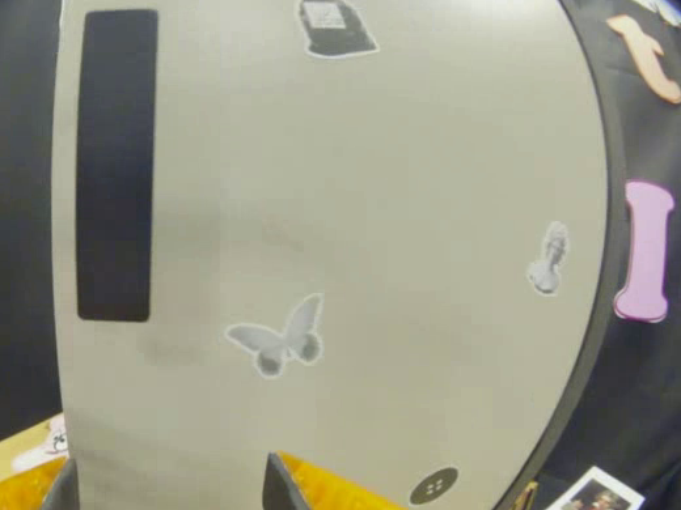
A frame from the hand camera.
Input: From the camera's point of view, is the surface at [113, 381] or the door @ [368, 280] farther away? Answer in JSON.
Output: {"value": "door @ [368, 280]"}
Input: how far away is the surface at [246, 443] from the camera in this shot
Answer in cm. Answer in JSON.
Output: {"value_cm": 17.3}
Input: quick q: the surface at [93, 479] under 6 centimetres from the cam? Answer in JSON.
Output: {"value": false}
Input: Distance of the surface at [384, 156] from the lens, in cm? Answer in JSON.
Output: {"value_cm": 17.8}
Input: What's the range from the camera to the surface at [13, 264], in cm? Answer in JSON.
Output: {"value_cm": 68.2}
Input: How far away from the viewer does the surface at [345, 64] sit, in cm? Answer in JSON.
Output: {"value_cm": 16.6}
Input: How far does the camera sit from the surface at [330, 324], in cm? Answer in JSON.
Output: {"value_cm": 17.9}
